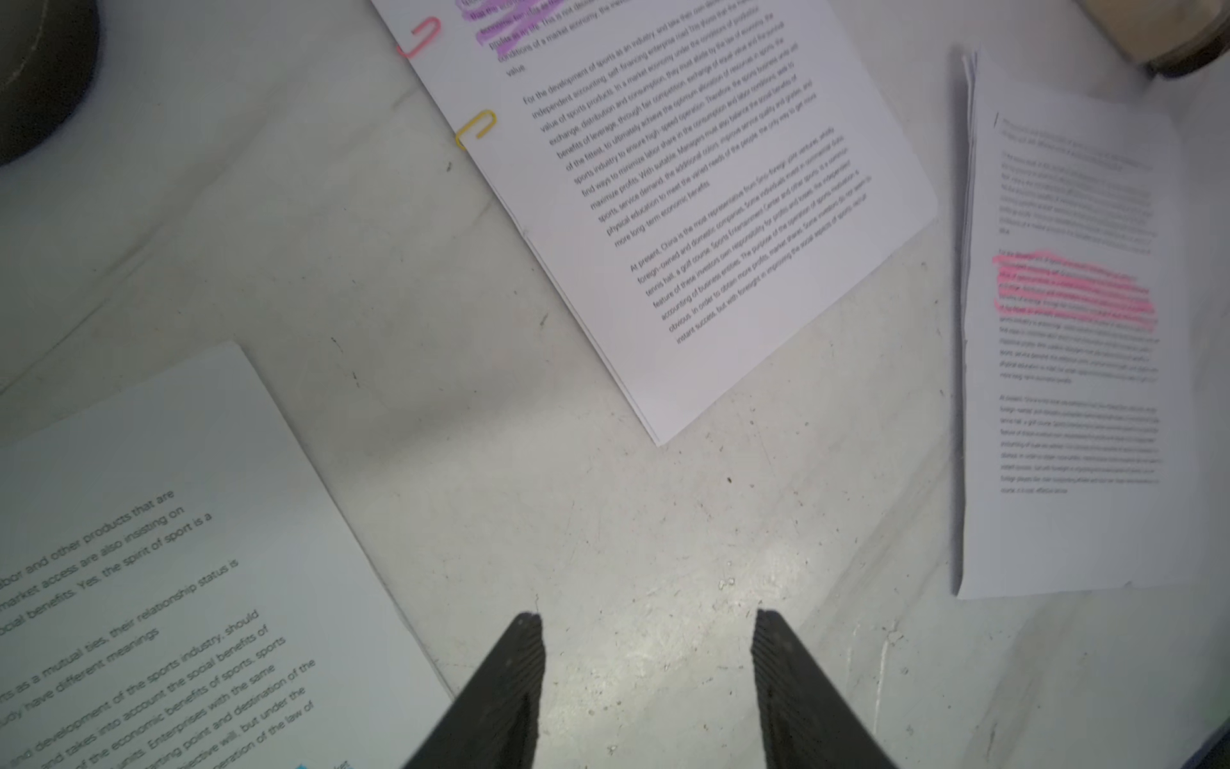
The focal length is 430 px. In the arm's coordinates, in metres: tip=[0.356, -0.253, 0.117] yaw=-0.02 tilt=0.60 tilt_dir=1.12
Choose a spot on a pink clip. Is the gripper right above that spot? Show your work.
Pink clip: at (399, 52)
Spot straight below the gripper: (575, 525)
Offset right in the image ≈ -0.074 m
Offset up in the image ≈ 0.186 m
Image right, in the arm's axes = (cos(yaw), sin(yaw)) = (cos(-0.02), sin(-0.02)) = (1.000, -0.020)
Image up, in the arm's axes = (-sin(yaw), cos(yaw)) = (0.020, 1.000)
Move = offset right · image right + offset up · image up = -0.074 · (1.000, -0.020) + 0.186 · (0.020, 1.000) = (-0.070, 0.187) m
Goal = tip + move = (0.356, -0.253) + (-0.070, 0.187) = (0.286, -0.066) m
Distance to move = √((-0.070)² + 0.187²) = 0.200 m
Lined up (within 0.02 m)? 0.200 ≥ 0.02, so no
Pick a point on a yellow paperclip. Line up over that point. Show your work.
Yellow paperclip: at (467, 126)
Spot straight below the gripper: (575, 525)
Offset right in the image ≈ -0.047 m
Offset up in the image ≈ 0.160 m
Image right, in the arm's axes = (cos(yaw), sin(yaw)) = (cos(-0.02), sin(-0.02)) = (1.000, -0.020)
Image up, in the arm's axes = (-sin(yaw), cos(yaw)) = (0.020, 1.000)
Move = offset right · image right + offset up · image up = -0.047 · (1.000, -0.020) + 0.160 · (0.020, 1.000) = (-0.044, 0.161) m
Goal = tip + move = (0.356, -0.253) + (-0.044, 0.161) = (0.312, -0.092) m
Distance to move = √((-0.044)² + 0.161²) = 0.167 m
Already lined up (within 0.02 m)? 0.167 ≥ 0.02, so no
